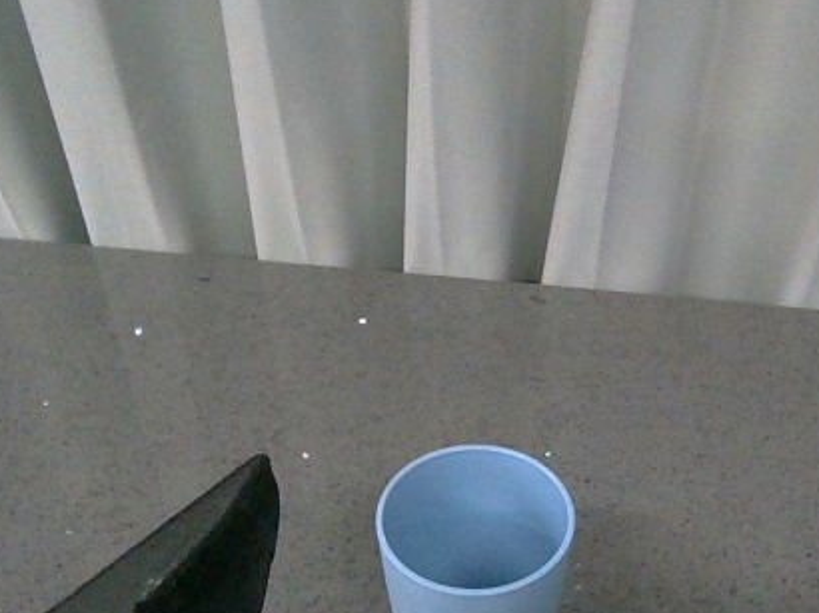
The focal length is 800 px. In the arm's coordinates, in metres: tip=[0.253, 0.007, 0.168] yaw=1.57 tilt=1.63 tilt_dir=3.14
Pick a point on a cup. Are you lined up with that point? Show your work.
Cup: pixel (474, 522)
Where the gripper would land if it went straight down: below the picture
Error right in the picture ≈ -0.028 m
Error up in the picture ≈ 0.206 m
Picture right, in the arm's axes = (cos(yaw), sin(yaw)) = (cos(1.57), sin(1.57)) = (0.001, 1.000)
Picture up, in the arm's axes = (-sin(yaw), cos(yaw)) = (-1.000, 0.001)
Move = error right × picture right + error up × picture up = -0.028 × (0.001, 1.000) + 0.206 × (-1.000, 0.001) = (-0.206, -0.028) m
Target = tip + move = (0.253, 0.007) + (-0.206, -0.028) = (0.047, -0.021) m
Length of the move = √((-0.206)² + (-0.028)²) = 0.208 m
Lined up (within 0.02 m)? 0.208 ≥ 0.02, so no
